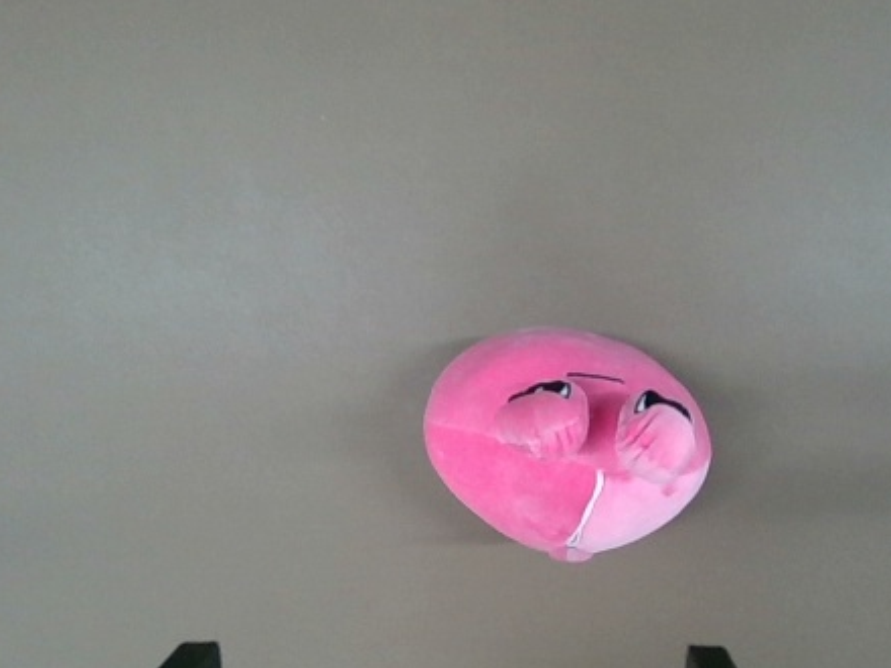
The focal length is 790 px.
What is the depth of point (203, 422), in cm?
60.3
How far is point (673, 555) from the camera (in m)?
0.62
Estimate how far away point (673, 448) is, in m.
0.42
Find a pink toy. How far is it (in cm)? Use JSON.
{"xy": [570, 442], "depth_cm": 41.5}
